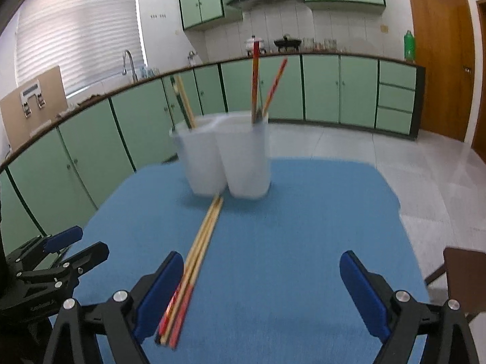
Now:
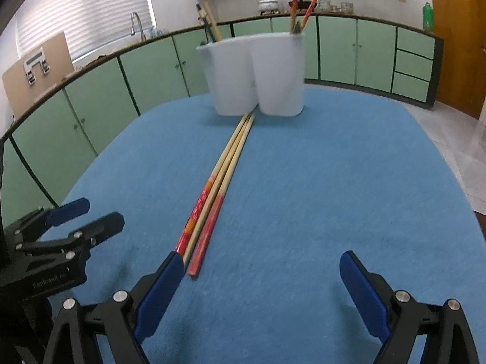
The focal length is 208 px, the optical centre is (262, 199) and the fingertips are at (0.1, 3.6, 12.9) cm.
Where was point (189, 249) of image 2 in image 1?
[168, 330]
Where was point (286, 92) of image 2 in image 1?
[251, 176]
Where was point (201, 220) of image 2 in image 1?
[177, 307]
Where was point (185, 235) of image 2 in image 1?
[165, 319]
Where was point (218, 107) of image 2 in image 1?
[192, 185]
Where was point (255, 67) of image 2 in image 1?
[221, 154]
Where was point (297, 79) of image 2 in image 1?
[260, 165]
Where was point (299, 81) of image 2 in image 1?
[262, 167]
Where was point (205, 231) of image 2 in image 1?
[179, 315]
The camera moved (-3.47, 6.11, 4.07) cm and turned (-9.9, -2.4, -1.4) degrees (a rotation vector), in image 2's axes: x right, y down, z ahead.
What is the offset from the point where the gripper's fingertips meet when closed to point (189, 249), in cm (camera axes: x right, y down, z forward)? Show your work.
In image 1: (168, 330)
Lens distortion: too large to triangulate
Depth by eye: about 14.7 cm
Right of the camera: about -5.5 cm
Down from the camera: about 3.8 cm
Offset = (right, down, depth) - fingertips = (-5.5, 3.8, 14.7) - (0.1, 3.6, 12.9) = (-5.6, 0.2, 1.8) cm
Would closing now pinch that exact spot? no
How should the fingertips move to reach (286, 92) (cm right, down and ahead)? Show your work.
In image 1: (251, 176)
Lens distortion: too large to triangulate
Depth by eye: about 25.4 cm
Right of the camera: about 3.3 cm
Down from the camera: about -14.5 cm
Offset = (right, down, depth) - fingertips = (3.3, -14.5, 25.4) - (0.1, 3.6, 12.9) = (3.2, -18.1, 12.5) cm
Would closing now pinch that exact spot? no
